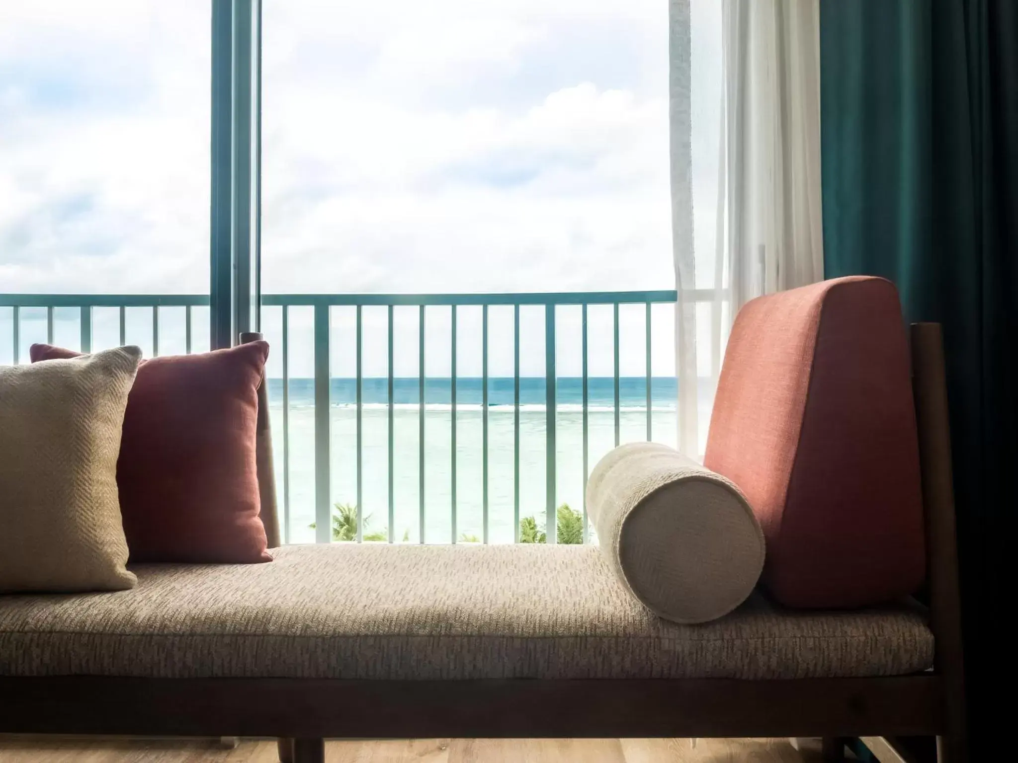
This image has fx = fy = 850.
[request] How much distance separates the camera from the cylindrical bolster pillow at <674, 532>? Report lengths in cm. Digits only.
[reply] 131.7
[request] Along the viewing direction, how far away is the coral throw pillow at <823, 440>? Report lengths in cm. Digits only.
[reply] 133.5
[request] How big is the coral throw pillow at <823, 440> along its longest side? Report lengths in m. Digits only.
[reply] 0.505
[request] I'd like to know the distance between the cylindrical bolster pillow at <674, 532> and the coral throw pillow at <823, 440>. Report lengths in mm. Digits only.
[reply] 276
